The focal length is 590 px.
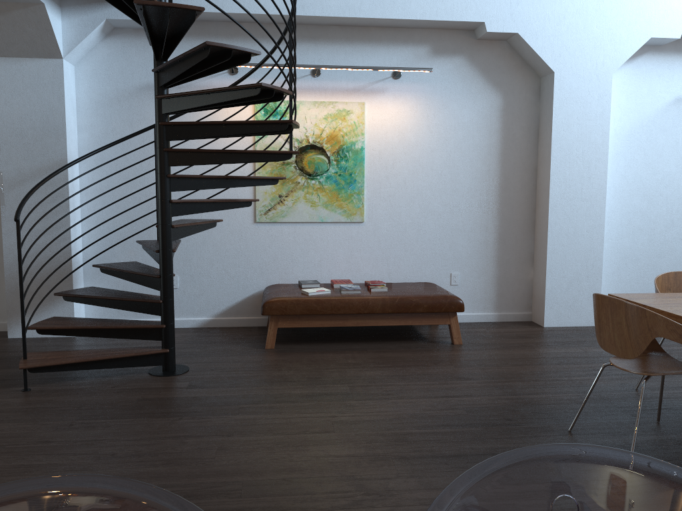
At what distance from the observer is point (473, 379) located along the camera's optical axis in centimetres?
433

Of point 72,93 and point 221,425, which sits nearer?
point 221,425

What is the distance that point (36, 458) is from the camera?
302 centimetres

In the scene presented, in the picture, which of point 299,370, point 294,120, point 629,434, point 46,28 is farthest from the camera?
point 46,28

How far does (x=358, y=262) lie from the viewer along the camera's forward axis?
607 centimetres

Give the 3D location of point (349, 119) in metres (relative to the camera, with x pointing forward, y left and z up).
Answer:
(5.90, -0.08, 1.36)

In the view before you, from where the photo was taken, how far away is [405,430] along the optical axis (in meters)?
3.39

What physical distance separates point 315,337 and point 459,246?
182 centimetres

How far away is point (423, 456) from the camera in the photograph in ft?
10.1

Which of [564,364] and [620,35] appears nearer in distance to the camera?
[564,364]

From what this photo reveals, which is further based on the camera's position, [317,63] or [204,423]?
[317,63]

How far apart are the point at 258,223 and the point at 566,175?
3.12m

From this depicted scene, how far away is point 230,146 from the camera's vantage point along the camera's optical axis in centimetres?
581

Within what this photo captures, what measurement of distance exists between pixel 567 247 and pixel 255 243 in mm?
3155

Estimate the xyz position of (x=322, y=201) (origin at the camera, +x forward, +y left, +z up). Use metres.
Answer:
(5.95, 0.18, 0.54)

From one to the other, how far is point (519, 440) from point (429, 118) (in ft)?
12.0

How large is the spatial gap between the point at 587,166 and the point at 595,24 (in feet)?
4.48

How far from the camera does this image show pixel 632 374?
4.45m

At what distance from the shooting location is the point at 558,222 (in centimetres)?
594

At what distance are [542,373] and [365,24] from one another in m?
3.64

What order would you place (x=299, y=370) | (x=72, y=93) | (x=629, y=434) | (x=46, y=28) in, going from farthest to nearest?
(x=72, y=93), (x=46, y=28), (x=299, y=370), (x=629, y=434)

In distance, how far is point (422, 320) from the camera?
5.30 m

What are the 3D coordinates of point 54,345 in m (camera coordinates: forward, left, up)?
(5.23, 2.54, -0.80)
